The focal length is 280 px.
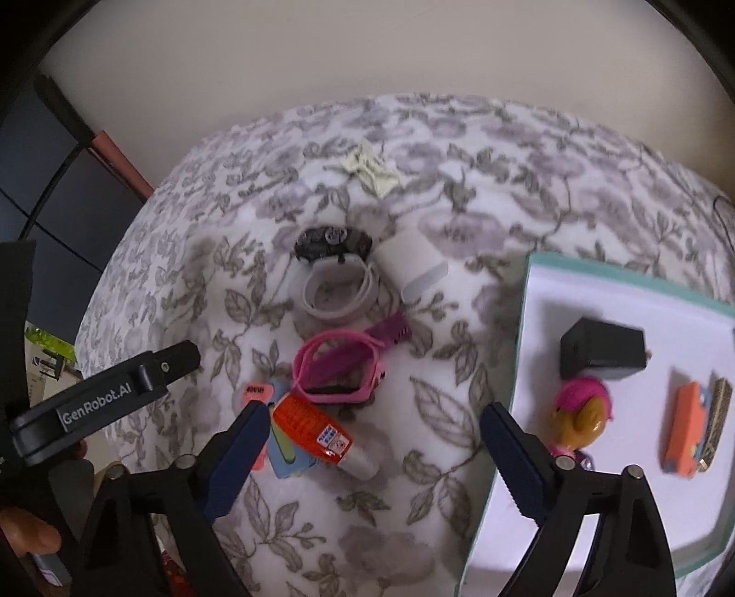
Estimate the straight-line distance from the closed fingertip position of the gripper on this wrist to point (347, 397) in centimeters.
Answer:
5.4

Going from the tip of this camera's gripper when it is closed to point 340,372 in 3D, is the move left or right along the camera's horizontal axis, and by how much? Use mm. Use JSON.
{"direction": "left", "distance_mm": 24}

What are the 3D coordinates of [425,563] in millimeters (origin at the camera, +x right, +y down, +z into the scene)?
(35, 159, 135)

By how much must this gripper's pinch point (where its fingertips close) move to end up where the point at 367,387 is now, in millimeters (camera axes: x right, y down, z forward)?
(-4, 5, 50)

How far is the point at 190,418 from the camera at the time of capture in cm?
22.6

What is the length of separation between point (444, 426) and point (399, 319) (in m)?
0.08

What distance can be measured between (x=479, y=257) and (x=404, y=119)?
0.26 meters

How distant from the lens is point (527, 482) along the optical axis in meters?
0.06

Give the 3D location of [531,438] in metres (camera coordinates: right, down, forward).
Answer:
(0.051, 0.037, 0.075)

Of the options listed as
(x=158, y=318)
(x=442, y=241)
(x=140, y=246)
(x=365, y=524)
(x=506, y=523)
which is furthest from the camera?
(x=140, y=246)

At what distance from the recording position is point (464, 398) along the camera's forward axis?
17.4 cm

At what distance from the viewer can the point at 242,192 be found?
35.0 centimetres

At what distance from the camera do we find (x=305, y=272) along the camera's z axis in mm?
250

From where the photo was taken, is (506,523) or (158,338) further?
(158,338)

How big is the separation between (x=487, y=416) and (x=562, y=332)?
11.6 cm

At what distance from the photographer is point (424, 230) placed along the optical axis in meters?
0.23

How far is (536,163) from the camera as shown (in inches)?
9.01

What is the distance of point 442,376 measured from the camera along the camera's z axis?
0.18 meters

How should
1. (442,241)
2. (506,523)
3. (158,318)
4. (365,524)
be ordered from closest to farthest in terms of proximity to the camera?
(506,523)
(365,524)
(442,241)
(158,318)

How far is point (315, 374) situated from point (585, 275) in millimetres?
212

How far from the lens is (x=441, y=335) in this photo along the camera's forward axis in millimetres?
195

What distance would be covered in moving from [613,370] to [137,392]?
23.6 cm

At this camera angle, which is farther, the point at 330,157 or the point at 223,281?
the point at 330,157

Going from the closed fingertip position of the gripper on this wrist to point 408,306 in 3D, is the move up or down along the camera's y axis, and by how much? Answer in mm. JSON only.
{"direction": "up", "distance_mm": 49}

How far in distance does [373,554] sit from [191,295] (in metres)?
0.33

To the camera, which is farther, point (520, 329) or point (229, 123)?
point (229, 123)

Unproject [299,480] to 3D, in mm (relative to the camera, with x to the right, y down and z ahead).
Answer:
(-53, 115, 180)
